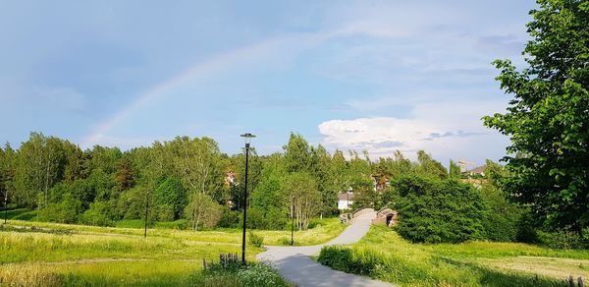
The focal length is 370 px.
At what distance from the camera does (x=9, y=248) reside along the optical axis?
2525 cm

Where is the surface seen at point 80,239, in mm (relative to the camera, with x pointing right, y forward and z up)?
(-16955, 29484, -7601)

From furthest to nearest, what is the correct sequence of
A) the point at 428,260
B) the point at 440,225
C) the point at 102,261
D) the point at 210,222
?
the point at 210,222 → the point at 440,225 → the point at 102,261 → the point at 428,260

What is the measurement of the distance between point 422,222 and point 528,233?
16665 millimetres

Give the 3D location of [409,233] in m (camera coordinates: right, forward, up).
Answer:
(15.98, 51.44, -12.44)

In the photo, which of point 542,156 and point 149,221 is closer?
point 542,156

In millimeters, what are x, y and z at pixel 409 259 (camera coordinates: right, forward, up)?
(5456, 17562, -5502)

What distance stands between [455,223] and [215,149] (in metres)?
44.9

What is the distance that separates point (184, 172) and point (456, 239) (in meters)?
49.9

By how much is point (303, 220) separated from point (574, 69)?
5843 cm

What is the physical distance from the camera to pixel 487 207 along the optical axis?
5469cm

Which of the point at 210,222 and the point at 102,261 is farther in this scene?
the point at 210,222

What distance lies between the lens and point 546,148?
13148 mm

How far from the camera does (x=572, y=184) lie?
1095cm

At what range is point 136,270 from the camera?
19156 millimetres

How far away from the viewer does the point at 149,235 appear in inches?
2018

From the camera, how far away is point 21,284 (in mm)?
13125

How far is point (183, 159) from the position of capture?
7512 cm

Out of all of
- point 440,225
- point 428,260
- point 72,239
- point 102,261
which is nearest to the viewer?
point 428,260

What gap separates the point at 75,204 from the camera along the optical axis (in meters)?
73.9

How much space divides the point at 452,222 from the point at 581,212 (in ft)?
134

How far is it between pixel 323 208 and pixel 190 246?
4402cm

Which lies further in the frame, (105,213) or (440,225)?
(105,213)
